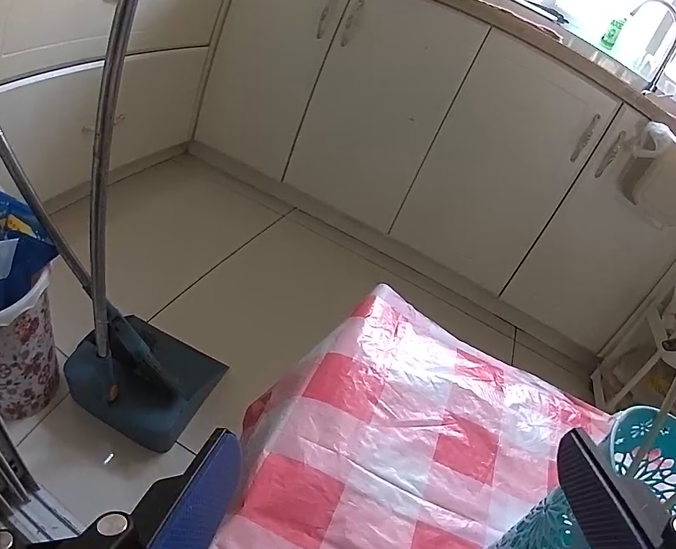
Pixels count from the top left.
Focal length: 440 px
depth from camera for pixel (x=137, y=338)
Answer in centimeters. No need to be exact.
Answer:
66
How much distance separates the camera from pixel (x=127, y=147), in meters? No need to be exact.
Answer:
1.14
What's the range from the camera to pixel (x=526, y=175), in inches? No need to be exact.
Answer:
41
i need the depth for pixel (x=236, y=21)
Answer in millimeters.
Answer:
1147
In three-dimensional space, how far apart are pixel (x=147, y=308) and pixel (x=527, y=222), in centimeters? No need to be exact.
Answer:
96
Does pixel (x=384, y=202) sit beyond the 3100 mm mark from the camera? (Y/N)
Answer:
N
